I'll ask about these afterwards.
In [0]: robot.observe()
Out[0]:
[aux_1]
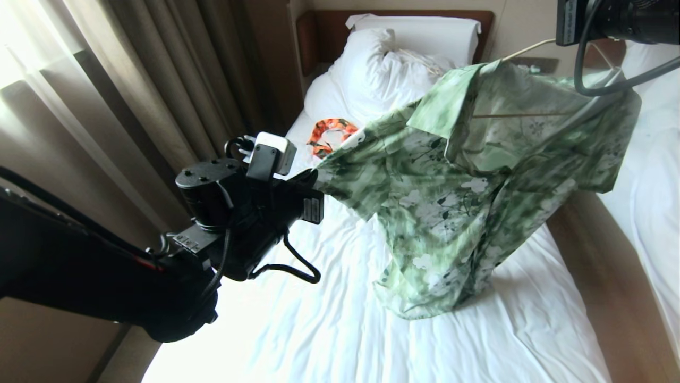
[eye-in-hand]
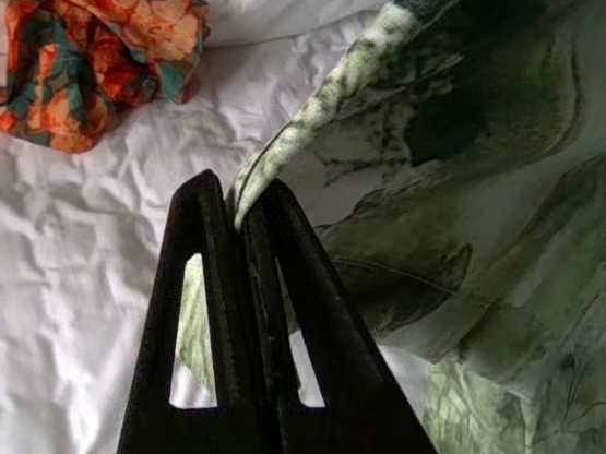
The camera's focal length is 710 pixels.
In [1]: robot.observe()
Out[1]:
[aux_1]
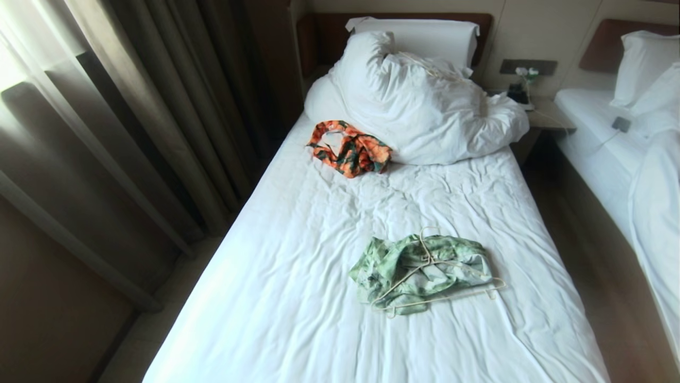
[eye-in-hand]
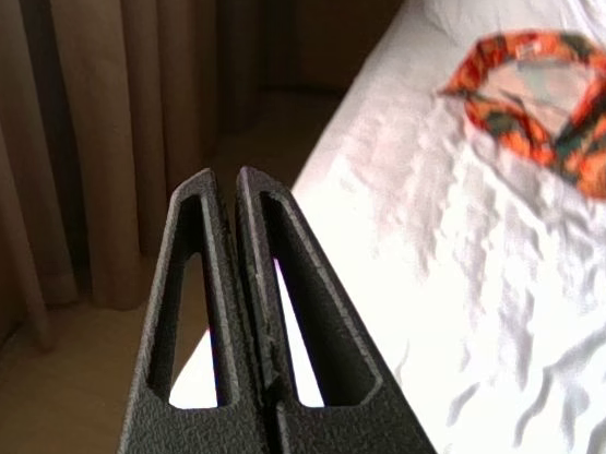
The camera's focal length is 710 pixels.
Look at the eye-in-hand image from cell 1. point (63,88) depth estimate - 1.29 metres
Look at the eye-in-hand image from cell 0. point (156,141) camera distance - 0.79 metres
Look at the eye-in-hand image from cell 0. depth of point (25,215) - 0.71 metres
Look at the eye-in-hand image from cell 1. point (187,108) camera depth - 1.70 metres
